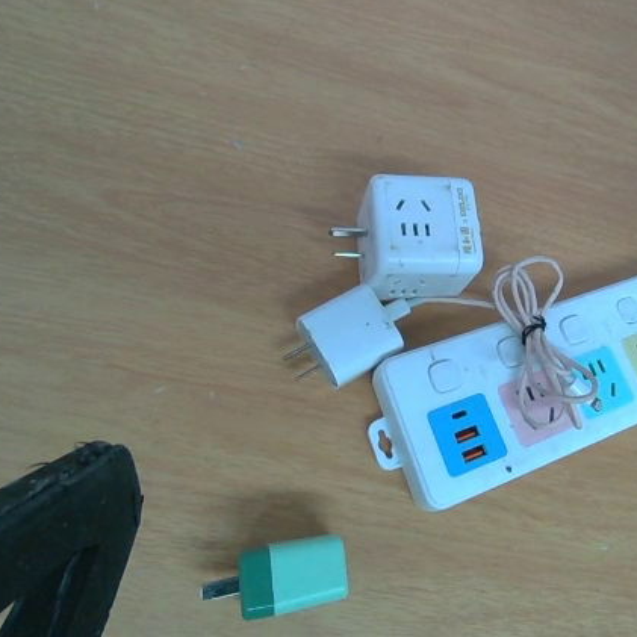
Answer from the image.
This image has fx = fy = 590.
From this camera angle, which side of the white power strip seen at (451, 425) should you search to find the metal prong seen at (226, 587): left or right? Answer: Left.
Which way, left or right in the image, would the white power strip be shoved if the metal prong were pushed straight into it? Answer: Right.
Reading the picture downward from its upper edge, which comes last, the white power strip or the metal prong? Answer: The metal prong.
